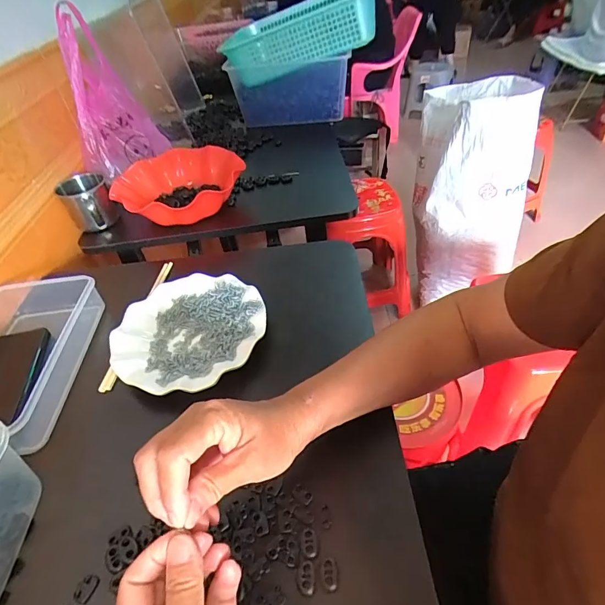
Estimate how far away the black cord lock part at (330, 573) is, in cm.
29.8
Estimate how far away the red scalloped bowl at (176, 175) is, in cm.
71.2
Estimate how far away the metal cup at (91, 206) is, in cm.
70.3
